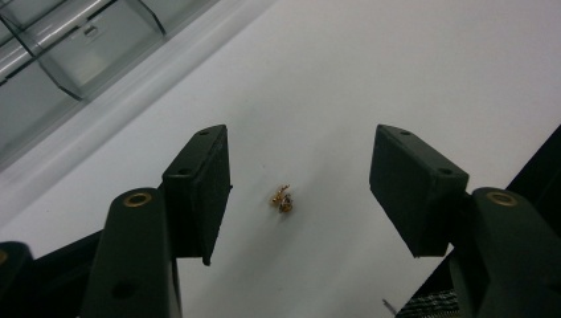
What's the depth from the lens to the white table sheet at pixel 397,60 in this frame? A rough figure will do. 17cm.
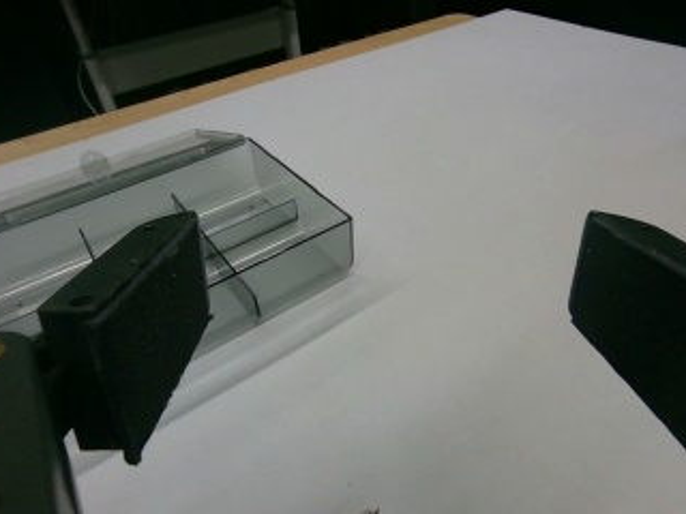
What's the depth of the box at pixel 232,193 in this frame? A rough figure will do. 33cm.
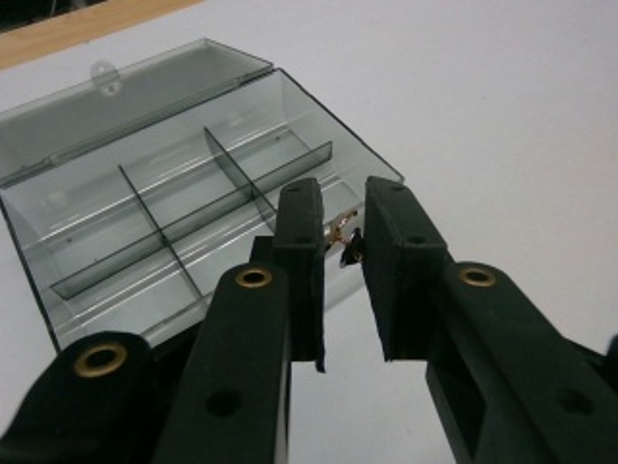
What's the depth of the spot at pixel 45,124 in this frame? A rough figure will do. 31cm.
